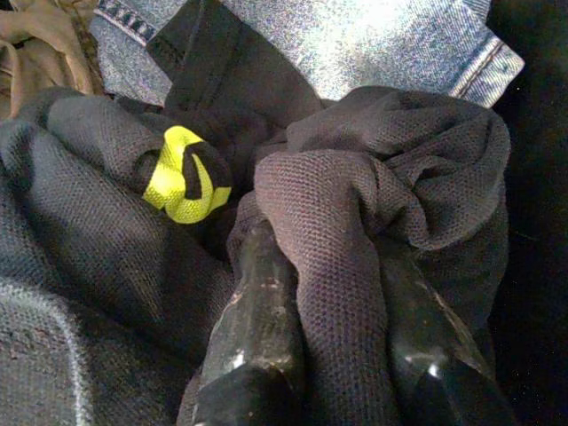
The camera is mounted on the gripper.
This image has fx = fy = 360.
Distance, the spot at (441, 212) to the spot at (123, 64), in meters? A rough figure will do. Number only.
0.18

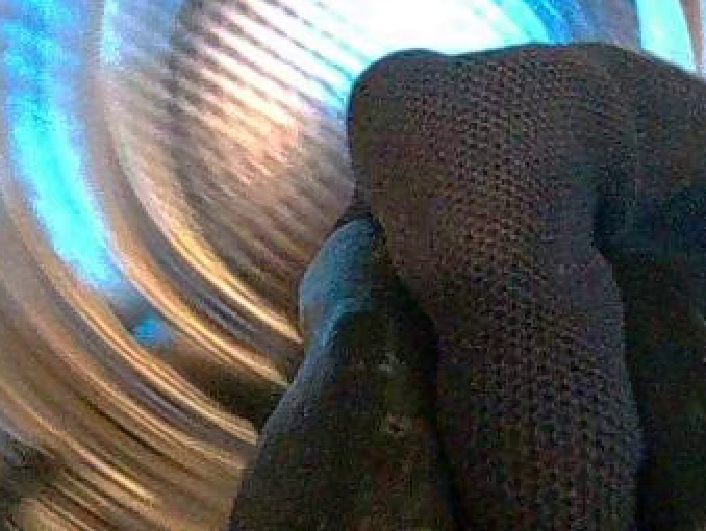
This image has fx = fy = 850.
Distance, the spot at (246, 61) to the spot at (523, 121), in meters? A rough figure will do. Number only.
0.45

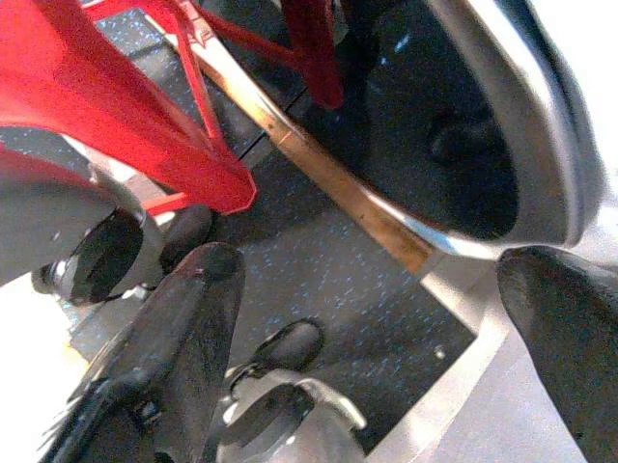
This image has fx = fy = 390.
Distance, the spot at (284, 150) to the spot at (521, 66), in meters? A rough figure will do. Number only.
0.57

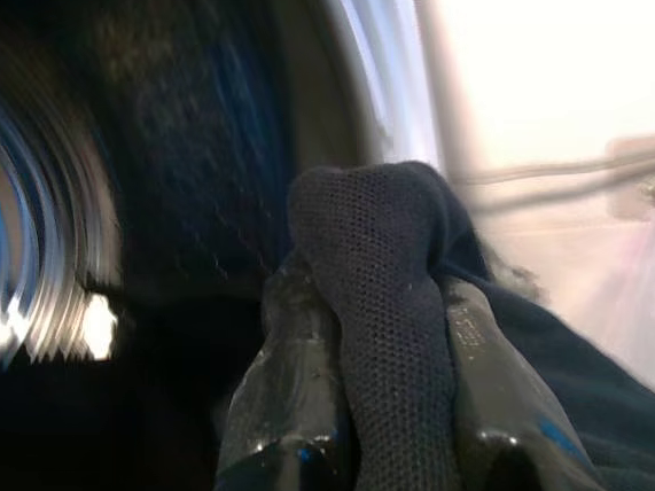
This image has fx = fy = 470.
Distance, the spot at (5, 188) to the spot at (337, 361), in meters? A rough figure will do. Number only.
0.62

